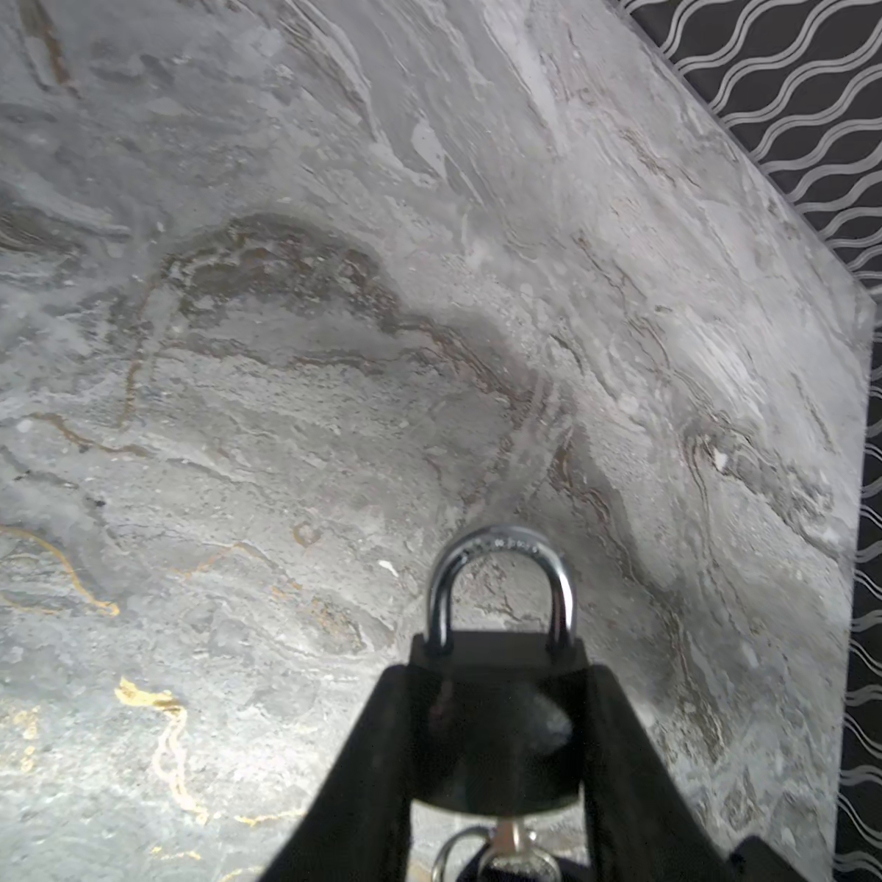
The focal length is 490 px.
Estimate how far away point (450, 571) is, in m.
0.088
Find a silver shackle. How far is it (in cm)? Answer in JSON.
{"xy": [500, 537], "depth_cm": 8.5}
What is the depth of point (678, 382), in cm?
44.2
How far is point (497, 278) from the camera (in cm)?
34.2
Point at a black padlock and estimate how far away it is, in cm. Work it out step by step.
Pixel: (495, 684)
Opposite edges: (408, 666), (585, 674)
Apparent size = √((585 - 408)² + (674 - 666)²) = 177 px
True size ≈ 3.0 cm
Depth = focal length · true size / apparent size = 490 · 3.0 / 177 = 8.3 cm
